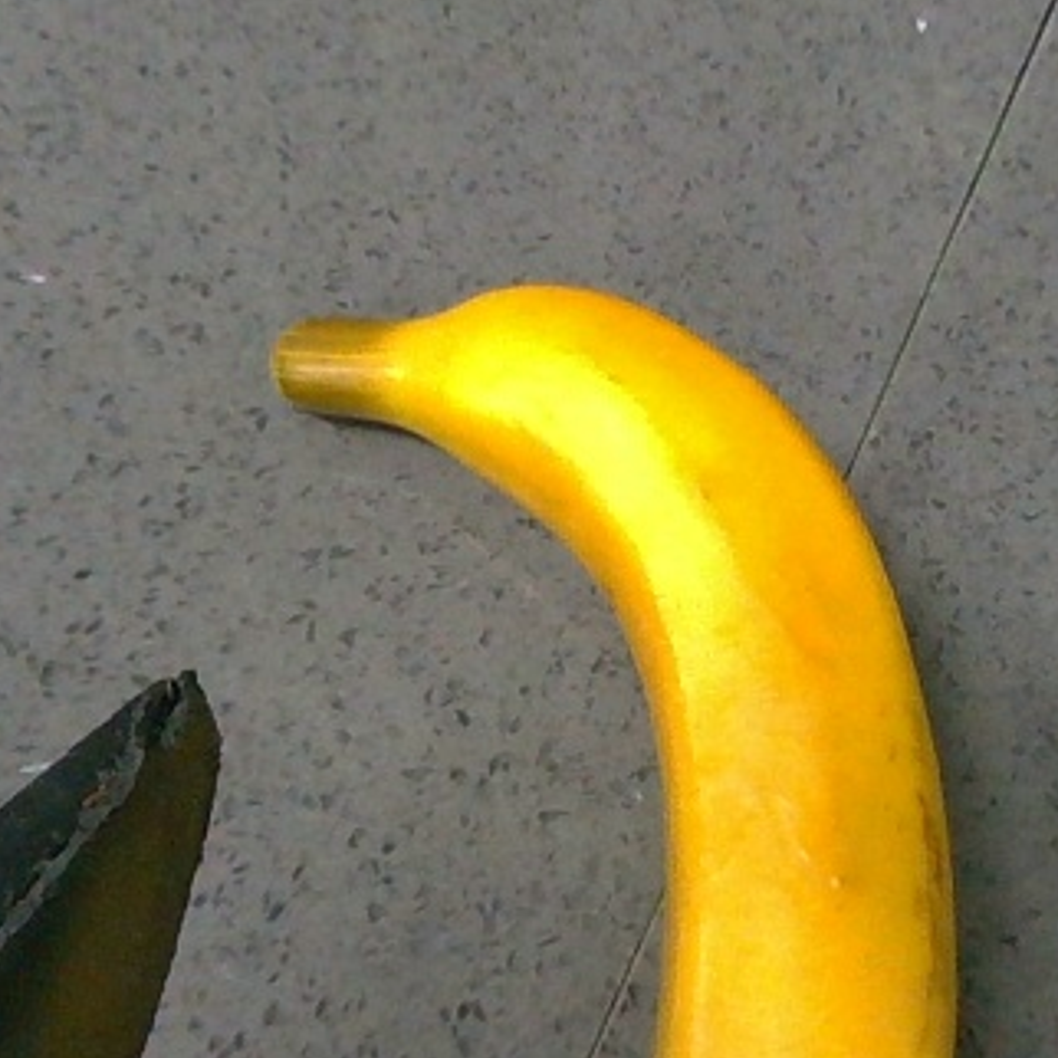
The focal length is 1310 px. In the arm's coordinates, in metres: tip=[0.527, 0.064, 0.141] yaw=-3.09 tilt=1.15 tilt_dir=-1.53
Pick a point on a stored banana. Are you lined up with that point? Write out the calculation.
Stored banana: at (809, 993)
Spot straight below the gripper: (621, 998)
Offset right in the image ≈ 0.020 m
Offset up in the image ≈ -0.006 m
Image right, in the arm's axes = (cos(yaw), sin(yaw)) = (cos(-3.09), sin(-3.09)) = (-0.999, -0.052)
Image up, in the arm's axes = (-sin(yaw), cos(yaw)) = (0.052, -0.999)
Move = offset right × image right + offset up × image up = 0.020 × (-0.999, -0.052) + (-0.006) × (0.052, -0.999) = (-0.020, 0.005) m
Target = tip + move = (0.527, 0.064) + (-0.020, 0.005) = (0.507, 0.069) m
Length of the move = √((-0.020)² + 0.005²) = 0.021 m
Lined up (within 0.02 m)? 0.021 ≥ 0.02, so no
